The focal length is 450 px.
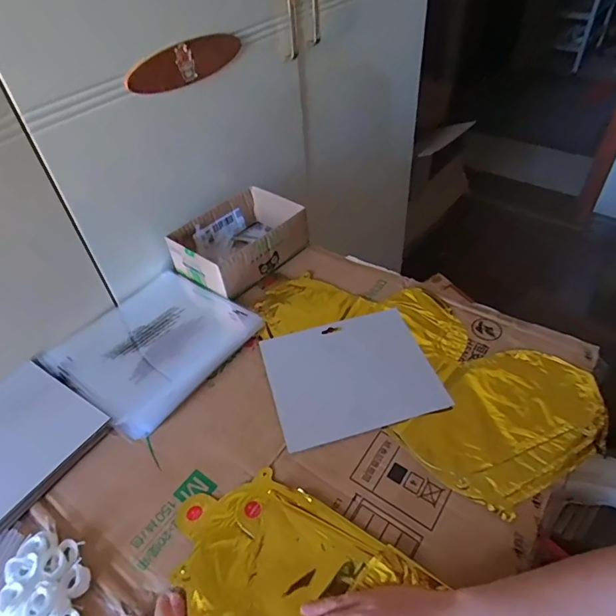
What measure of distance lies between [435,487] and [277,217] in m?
0.48

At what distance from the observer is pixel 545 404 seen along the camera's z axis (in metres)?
0.52

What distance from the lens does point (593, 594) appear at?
351mm

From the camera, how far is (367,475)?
1.537ft

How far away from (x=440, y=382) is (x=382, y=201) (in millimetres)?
850

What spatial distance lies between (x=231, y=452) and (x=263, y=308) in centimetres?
21.9

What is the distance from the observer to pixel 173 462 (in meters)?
0.49

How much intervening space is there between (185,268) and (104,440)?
275 millimetres

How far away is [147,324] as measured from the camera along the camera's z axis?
2.088 ft

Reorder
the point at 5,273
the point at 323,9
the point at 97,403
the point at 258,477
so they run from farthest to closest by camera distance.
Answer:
the point at 323,9 > the point at 5,273 > the point at 97,403 > the point at 258,477

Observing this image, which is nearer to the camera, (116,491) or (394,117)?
(116,491)

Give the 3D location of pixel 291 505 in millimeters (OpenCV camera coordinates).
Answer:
(-17, 192, 440)

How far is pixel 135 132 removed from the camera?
0.62 meters

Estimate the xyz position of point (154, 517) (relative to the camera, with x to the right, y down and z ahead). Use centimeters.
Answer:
(-15.4, 20.9, 45.0)

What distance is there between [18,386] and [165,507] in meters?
0.26

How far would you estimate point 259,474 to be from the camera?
47.0cm

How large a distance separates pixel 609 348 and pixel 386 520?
0.75 m

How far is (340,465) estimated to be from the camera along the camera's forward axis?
0.48 metres

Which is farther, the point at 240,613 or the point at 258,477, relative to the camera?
the point at 258,477

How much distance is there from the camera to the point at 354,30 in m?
1.05

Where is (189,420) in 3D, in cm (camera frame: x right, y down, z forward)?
(-14.0, 13.3, 53.1)

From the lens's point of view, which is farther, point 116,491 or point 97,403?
point 97,403

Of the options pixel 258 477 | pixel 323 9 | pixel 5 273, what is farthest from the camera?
pixel 323 9
